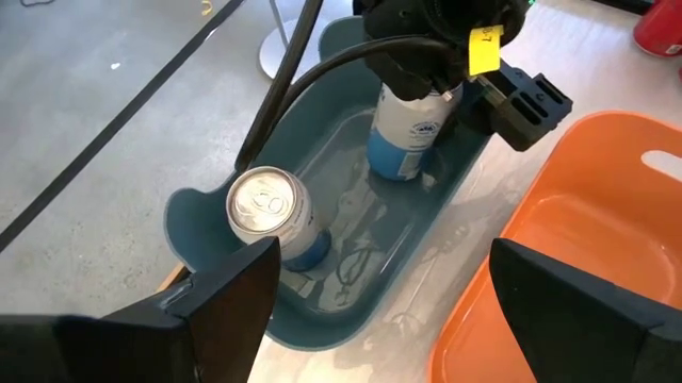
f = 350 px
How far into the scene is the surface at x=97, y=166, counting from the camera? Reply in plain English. Approximately 1.40 metres.
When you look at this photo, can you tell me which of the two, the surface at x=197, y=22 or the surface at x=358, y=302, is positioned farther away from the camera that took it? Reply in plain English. That would be the surface at x=197, y=22.
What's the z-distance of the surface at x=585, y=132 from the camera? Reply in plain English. 0.28 metres from the camera.
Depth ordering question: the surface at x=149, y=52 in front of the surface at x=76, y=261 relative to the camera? no
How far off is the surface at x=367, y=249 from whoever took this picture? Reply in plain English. Roughly 0.36 metres from the viewpoint.
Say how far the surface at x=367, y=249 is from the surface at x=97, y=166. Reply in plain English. I get 1.47 metres.
